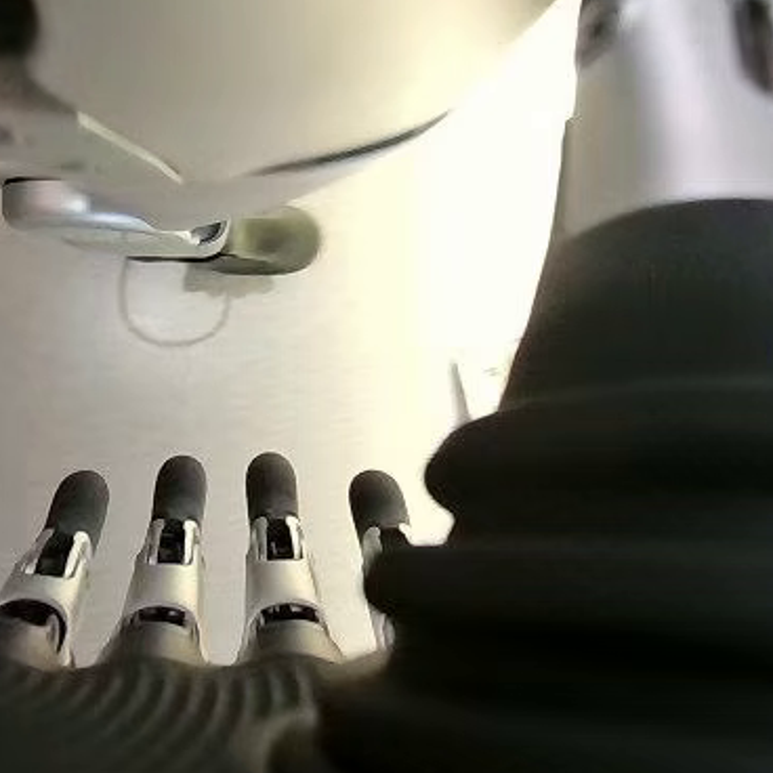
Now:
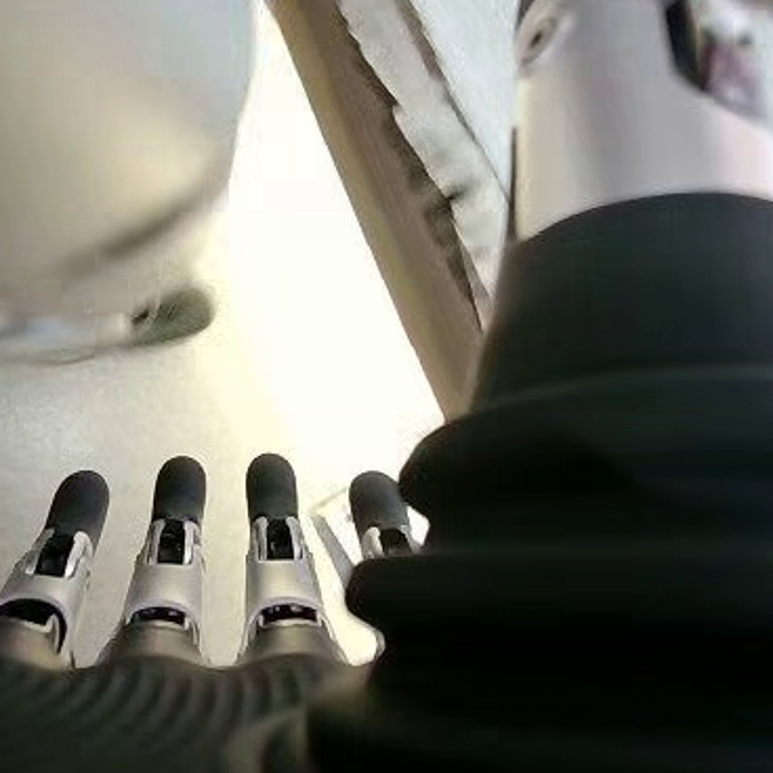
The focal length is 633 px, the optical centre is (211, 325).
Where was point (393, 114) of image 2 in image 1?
out of view
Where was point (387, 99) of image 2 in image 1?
out of view
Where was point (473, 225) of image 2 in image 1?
out of view
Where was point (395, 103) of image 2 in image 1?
out of view
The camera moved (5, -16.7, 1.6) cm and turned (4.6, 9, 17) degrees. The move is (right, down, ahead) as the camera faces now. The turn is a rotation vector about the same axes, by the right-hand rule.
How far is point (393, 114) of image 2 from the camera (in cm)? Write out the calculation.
Same point in image 1: out of view, so can't triangulate
Estimated depth: about 41.0 cm
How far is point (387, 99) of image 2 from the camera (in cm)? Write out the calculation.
Same point in image 1: out of view, so can't triangulate
Estimated depth: about 41.1 cm
